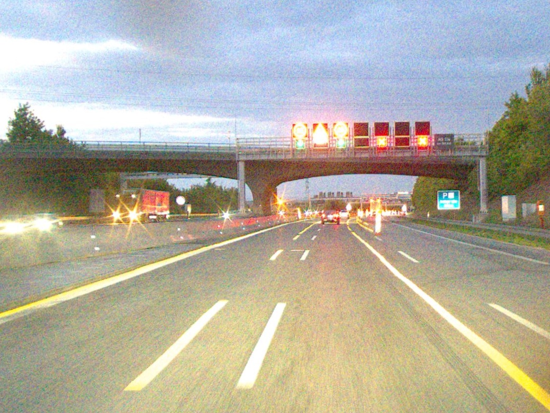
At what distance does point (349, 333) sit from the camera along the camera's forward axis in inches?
418

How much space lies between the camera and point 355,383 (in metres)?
7.54

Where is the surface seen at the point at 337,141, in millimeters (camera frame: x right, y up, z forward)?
(5562, 5401, 75063)

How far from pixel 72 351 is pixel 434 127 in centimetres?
6777

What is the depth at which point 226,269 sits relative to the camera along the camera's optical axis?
2174 cm

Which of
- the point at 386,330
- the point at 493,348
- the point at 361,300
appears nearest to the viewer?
the point at 493,348

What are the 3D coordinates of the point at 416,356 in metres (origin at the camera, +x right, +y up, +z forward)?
(1.48, -1.50, 8.90)

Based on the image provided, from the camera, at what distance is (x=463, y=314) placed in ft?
41.3

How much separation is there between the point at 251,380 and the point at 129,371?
3.94 feet

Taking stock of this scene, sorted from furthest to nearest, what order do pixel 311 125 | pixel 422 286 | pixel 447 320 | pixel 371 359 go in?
pixel 311 125
pixel 422 286
pixel 447 320
pixel 371 359

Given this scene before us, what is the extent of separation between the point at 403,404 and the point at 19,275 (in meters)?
13.6

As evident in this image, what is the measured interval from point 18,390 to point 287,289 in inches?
372

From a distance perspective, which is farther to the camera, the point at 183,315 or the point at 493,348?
the point at 183,315

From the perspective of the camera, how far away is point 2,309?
12.8 metres

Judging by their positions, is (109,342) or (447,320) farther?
(447,320)

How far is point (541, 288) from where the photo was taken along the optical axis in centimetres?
1658

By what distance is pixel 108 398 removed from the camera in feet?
23.0

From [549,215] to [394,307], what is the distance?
145 feet

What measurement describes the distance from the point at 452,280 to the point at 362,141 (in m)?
57.5

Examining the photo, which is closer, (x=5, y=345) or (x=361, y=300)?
(x=5, y=345)

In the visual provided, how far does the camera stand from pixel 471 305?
13.7m

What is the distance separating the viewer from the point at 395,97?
74804 millimetres

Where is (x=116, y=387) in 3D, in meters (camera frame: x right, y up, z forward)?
(-1.35, -1.47, 7.41)
